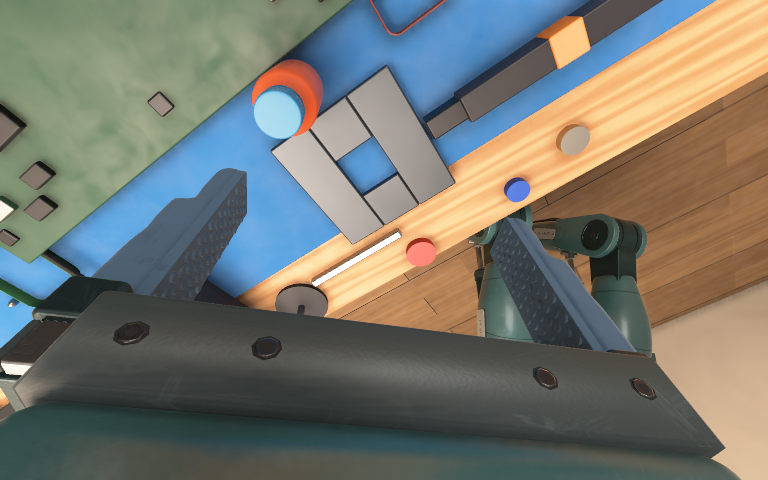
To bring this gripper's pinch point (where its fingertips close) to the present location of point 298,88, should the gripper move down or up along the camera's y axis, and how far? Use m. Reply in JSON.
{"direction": "up", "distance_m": 0.096}

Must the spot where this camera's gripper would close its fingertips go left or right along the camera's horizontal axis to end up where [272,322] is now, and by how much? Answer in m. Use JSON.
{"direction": "left", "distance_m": 0.017}

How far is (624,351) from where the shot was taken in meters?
0.093

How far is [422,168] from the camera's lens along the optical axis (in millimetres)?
353

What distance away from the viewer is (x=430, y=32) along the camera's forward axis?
0.966 feet

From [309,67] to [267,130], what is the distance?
90 millimetres

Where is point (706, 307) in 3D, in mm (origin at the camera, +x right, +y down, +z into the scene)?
(1529, 320, 1646)

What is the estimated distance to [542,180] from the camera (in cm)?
38.9

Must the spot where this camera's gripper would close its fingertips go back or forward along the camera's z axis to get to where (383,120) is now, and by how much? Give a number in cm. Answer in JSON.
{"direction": "forward", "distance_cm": 17.1}

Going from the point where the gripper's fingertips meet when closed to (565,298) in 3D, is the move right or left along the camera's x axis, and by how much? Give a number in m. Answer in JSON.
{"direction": "right", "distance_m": 0.060}

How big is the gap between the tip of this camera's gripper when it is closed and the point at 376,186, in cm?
21.5

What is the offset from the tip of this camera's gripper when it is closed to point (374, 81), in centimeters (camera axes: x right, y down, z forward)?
(-0.6, -12.8, 15.2)

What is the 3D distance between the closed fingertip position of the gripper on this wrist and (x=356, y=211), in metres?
0.224

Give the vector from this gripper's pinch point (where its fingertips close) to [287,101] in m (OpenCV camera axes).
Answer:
(-0.060, -0.079, 0.073)

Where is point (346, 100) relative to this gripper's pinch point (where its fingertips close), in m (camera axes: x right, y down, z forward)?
(-0.031, -0.114, 0.159)

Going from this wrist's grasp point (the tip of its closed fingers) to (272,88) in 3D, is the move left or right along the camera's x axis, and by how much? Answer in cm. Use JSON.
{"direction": "left", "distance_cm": 7.1}

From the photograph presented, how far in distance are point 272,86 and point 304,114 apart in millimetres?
27

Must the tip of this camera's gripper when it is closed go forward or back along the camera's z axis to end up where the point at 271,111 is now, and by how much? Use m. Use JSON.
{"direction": "forward", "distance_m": 0.076}

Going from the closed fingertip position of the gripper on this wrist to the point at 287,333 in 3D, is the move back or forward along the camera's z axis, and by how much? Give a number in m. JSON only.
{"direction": "back", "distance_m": 0.091}

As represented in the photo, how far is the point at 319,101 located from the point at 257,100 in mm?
59
